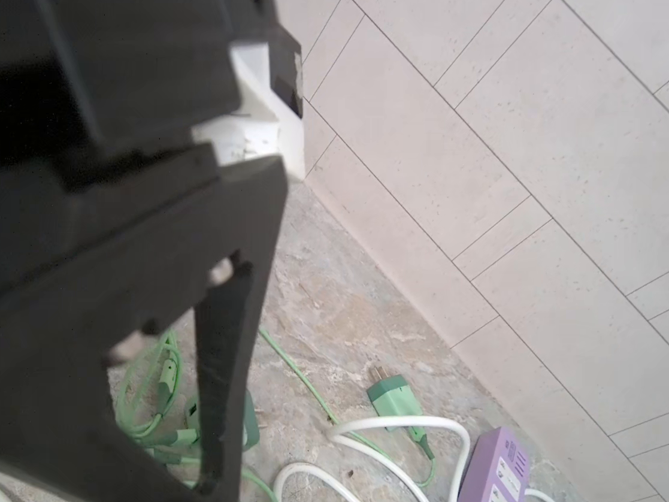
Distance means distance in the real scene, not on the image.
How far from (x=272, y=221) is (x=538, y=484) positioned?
0.600 metres

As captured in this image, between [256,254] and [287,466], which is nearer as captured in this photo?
[256,254]

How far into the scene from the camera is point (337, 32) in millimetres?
588

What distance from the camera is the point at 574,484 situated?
0.608 meters

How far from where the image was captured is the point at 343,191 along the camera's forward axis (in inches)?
25.09

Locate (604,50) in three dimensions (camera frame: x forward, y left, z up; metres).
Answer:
(0.489, -0.271, 0.187)

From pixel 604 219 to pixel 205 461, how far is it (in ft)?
1.829

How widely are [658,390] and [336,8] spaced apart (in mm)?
613

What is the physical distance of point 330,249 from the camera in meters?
0.549

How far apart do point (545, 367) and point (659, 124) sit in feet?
0.961

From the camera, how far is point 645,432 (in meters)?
0.556

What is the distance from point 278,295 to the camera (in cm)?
42.4

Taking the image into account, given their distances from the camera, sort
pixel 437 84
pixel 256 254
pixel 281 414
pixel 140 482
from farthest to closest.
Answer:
1. pixel 437 84
2. pixel 281 414
3. pixel 256 254
4. pixel 140 482

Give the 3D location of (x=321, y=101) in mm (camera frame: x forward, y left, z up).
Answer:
(619, 25, 195)

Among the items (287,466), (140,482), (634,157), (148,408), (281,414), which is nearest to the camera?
(140,482)

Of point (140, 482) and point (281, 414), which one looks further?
point (281, 414)

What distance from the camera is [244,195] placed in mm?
70

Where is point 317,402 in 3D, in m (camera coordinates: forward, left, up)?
(0.366, 0.018, -0.135)

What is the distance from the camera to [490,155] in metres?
0.552

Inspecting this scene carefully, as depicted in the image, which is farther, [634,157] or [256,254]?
[634,157]

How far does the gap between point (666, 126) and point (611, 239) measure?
0.380 ft

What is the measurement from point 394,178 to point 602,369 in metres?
0.361

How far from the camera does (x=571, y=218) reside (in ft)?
1.753
